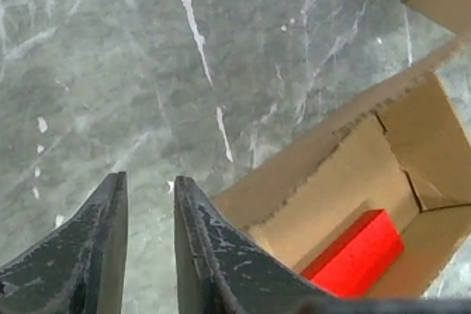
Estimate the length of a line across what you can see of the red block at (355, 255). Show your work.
Real span: about 3.2 cm
Edge pixels: (339, 238), (378, 279)
Span in the image = sqrt((378 - 339)^2 + (279 - 238)^2) = 57 px
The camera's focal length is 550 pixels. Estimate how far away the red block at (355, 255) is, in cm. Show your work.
Distance = focal length * real span / span in the image = 550 * 3.2 / 57 = 30.9 cm
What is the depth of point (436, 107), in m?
0.331
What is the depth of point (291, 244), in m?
0.304
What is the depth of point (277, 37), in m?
0.341
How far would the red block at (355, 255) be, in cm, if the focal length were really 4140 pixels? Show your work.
Distance = focal length * real span / span in the image = 4140 * 3.2 / 57 = 232.4 cm
